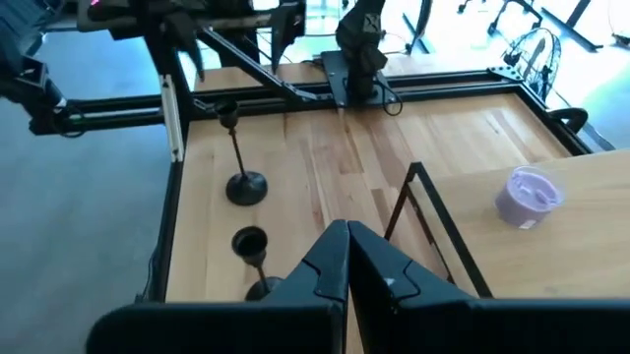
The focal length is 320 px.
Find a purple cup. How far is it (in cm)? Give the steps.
Location: (530, 197)
Opposite edges: (504, 220), (549, 175)
Apparent span = √((549 - 504)² + (220 - 175)²) = 64 px
Physical span ≈ 6.6 cm
Depth = focal length × physical span / apparent span = 320 × 6.6 / 64 = 33.0 cm
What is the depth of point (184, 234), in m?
0.48
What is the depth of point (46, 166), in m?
1.62
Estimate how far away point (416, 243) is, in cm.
47.7
